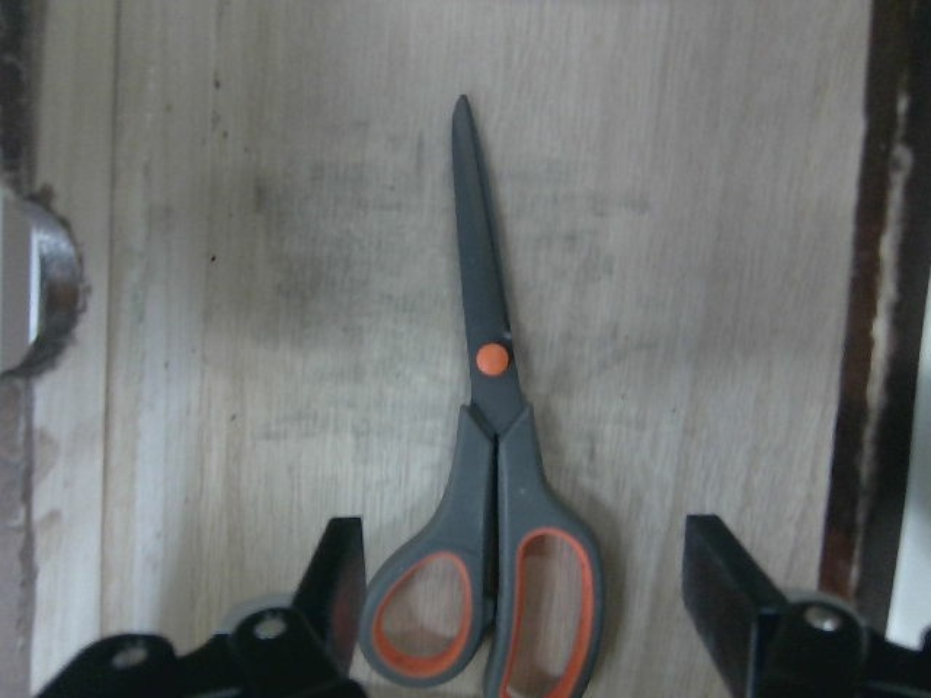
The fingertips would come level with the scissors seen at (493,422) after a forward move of 2 inches.
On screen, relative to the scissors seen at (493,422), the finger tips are lower.
